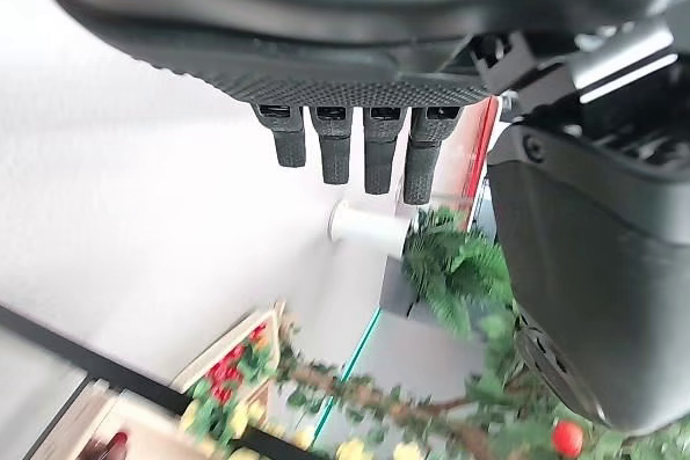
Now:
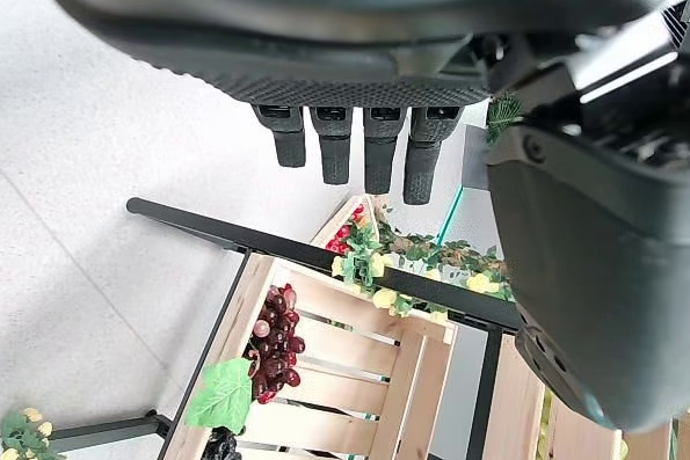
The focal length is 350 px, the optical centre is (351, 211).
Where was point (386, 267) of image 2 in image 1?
[249, 425]
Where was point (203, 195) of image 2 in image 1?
[66, 294]
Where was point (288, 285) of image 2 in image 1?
[120, 435]
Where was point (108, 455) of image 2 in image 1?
out of view
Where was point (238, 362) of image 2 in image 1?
out of view
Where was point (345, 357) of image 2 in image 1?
out of view
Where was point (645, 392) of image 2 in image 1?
on the gripper
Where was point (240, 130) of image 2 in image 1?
[138, 227]
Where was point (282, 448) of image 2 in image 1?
out of view
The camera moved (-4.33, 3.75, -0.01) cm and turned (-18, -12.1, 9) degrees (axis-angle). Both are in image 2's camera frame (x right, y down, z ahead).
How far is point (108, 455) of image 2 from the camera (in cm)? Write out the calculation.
Match in image 1: out of view, so can't triangulate
Depth ≈ 69.0 cm
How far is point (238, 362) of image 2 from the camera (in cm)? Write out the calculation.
Match in image 1: out of view, so can't triangulate
Depth ≈ 39.5 cm
